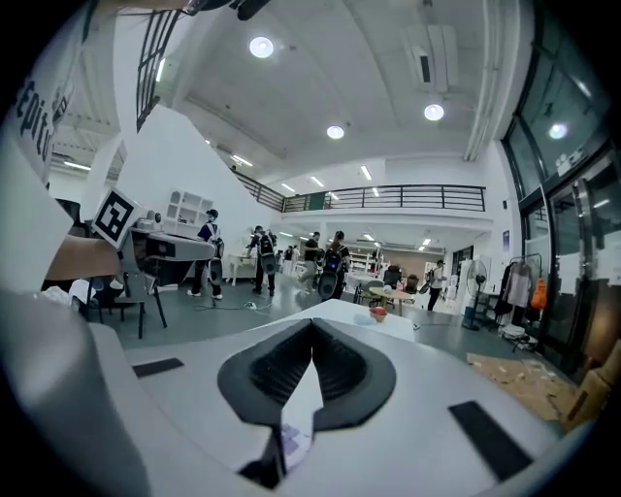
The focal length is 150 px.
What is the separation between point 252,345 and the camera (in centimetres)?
6.7

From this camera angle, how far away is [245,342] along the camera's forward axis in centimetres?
6.8

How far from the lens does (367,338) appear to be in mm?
74

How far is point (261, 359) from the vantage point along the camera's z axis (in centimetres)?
6.4

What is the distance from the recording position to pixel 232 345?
0.06m

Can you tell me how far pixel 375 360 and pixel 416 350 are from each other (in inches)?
0.81

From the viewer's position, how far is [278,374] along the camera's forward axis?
75 millimetres

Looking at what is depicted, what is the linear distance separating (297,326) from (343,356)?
3.6 cm

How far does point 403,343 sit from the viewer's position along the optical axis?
0.06 meters

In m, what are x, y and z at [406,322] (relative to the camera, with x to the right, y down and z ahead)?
(0.683, 0.505, 0.871)

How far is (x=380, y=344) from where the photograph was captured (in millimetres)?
66

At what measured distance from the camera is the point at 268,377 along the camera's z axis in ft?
0.22

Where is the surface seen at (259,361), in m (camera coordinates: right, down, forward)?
(-0.025, 0.056, 0.063)

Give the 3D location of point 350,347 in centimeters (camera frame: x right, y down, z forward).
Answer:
(2.4, 5.5, 7.4)

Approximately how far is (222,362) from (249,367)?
0.047 feet
